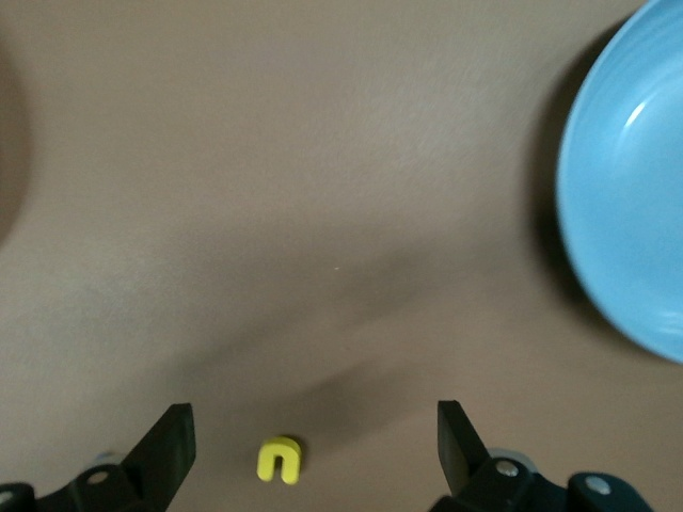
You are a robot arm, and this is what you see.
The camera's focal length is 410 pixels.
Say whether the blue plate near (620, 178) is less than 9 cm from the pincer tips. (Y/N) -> N
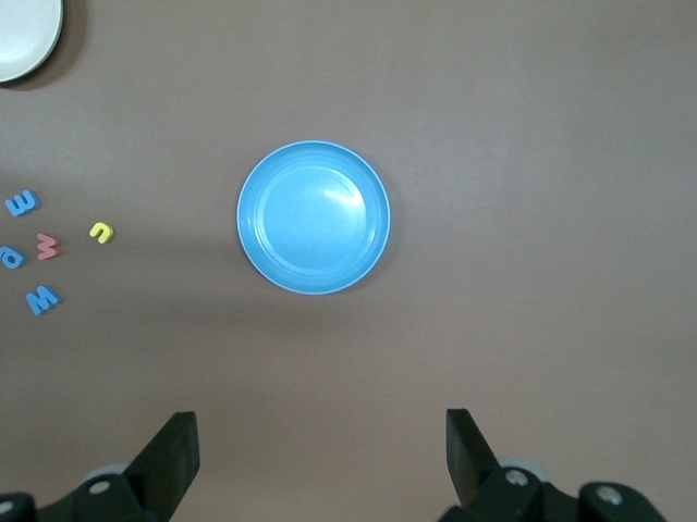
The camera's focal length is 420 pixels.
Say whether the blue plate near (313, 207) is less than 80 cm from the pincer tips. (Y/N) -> Y
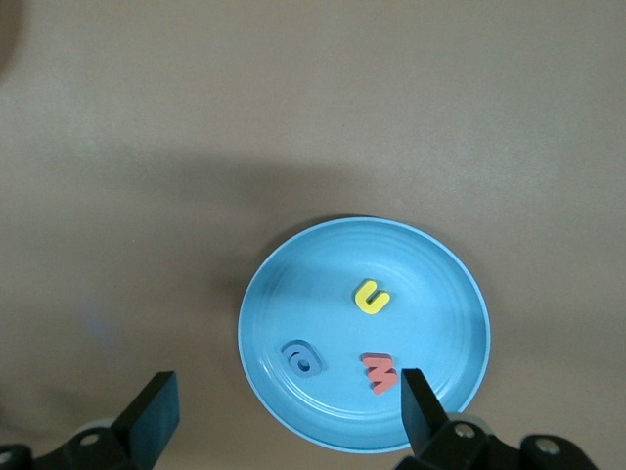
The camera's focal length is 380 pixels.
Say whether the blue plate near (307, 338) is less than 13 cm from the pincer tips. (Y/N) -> N
